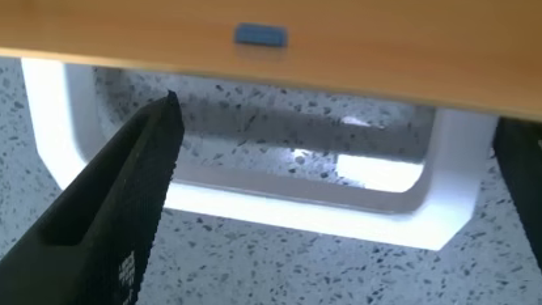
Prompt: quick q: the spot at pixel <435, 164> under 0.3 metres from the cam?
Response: Yes.

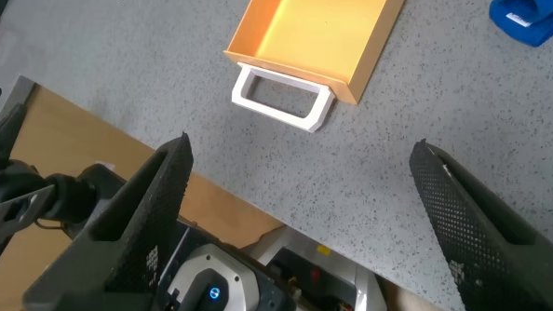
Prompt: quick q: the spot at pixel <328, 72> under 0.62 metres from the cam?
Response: Yes.

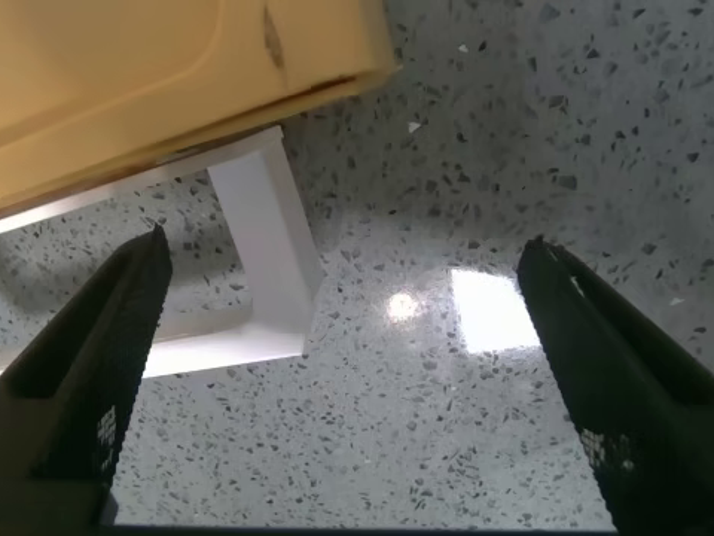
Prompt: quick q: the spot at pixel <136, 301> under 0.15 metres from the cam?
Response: Yes.

